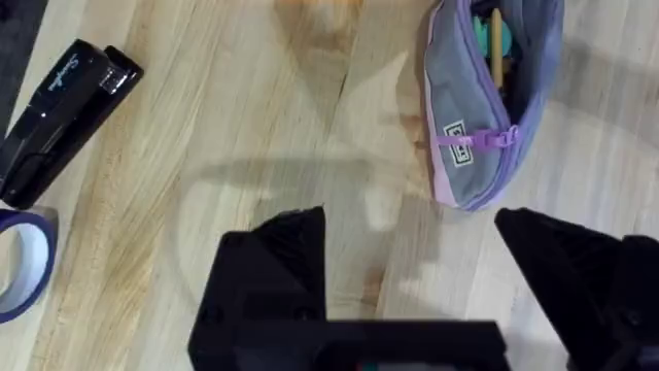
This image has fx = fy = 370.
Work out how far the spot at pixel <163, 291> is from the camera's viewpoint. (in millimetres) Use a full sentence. Relative to the camera, the spot at pixel <163, 291> sits at a depth of 376 mm.
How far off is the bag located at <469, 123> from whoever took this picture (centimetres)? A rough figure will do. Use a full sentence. From the viewpoint of this photo, the bag located at <469, 123> is 31 cm away.
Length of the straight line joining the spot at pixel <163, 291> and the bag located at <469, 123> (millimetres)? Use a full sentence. Taking depth into account, the spot at pixel <163, 291> and the bag located at <469, 123> are 330 mm apart.
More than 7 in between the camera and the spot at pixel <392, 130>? Yes
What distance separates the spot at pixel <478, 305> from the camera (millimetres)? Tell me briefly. The spot at pixel <478, 305> sits 388 mm from the camera.
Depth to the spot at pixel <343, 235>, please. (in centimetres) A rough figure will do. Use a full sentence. In camera coordinates, the spot at pixel <343, 235> has a depth of 39 cm.
